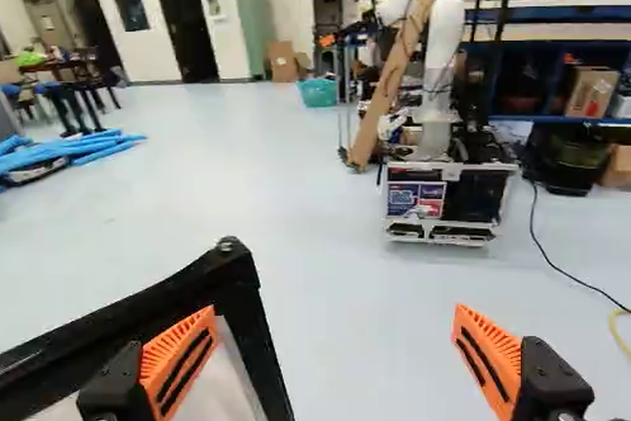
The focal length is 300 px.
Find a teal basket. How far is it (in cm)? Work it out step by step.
Position in the image: (318, 91)
Endpoints: (300, 93), (336, 93)
Span in pixels = 336 − 300 = 36 px
Physical span ≈ 48.6 cm
Depth = focal length × physical span ÷ span in pixels = 300 × 48.6 ÷ 36 = 405.0 cm
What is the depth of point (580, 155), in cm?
190.4
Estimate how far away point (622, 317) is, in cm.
114.2
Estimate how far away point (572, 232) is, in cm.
159.8
